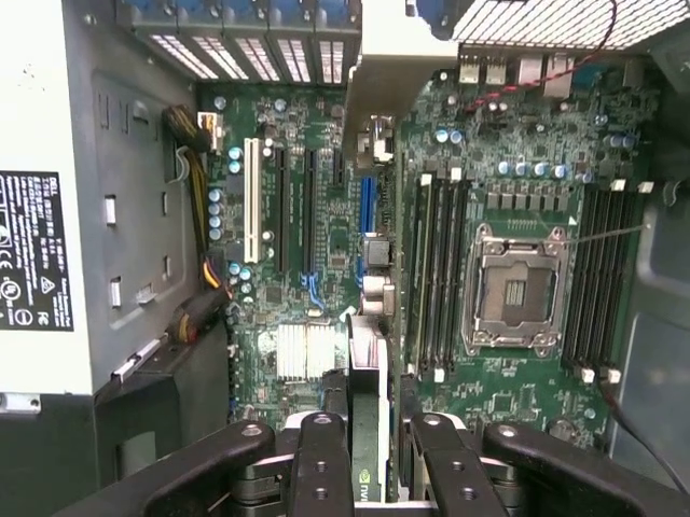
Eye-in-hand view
If you stretched a string from the point at x=603, y=469 straight to the point at x=316, y=128, how long would it be? Answer in cm. -> 26.3
Judging from the image, how far is the point at x=115, y=452 from the point at x=175, y=94? Answer in cm. -> 19.9
Which one is closer to the lens, the point at x=316, y=128 or the point at x=603, y=469, in this image? -> point at x=603, y=469
